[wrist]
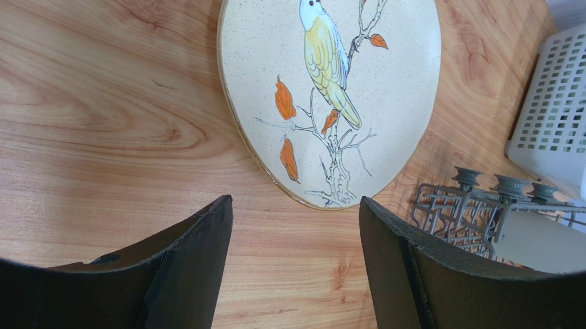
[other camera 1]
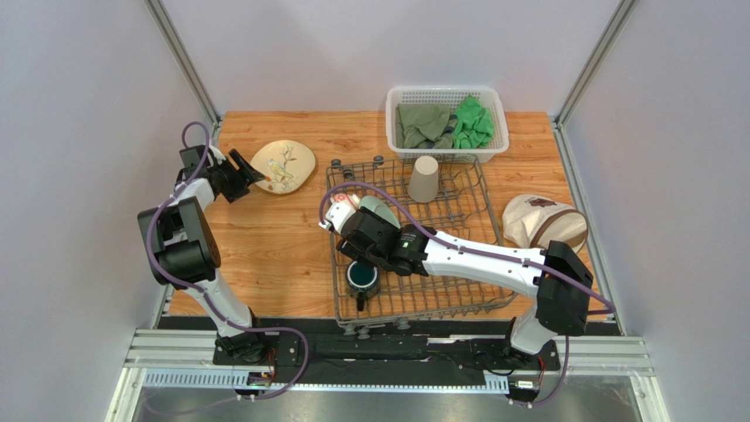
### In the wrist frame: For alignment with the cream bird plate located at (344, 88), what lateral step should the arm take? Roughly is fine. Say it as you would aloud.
right four centimetres

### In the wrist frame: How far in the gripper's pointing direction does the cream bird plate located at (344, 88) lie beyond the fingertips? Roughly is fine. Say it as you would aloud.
eleven centimetres

